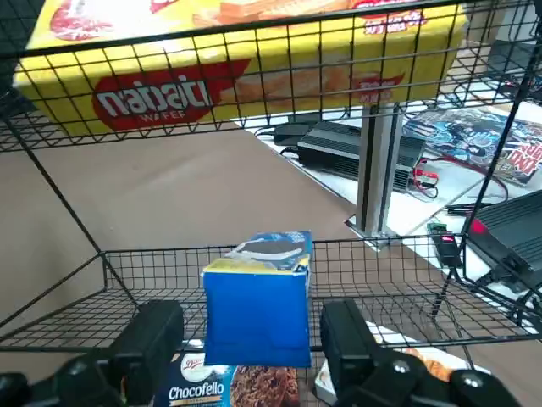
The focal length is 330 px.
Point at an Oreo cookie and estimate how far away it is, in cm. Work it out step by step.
Location: (258, 315)
Opposite edges: (206, 298), (307, 299)
Apparent span = sqrt((307 - 206)^2 + (299 - 298)^2) = 101 px
Physical span ≈ 5.4 cm
Depth = focal length * physical span / apparent span = 330 * 5.4 / 101 = 17.6 cm
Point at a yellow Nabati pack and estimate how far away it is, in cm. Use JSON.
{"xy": [253, 76], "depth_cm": 14.3}
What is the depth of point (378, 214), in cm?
52.5
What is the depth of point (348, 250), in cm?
54.6
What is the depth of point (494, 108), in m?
0.840
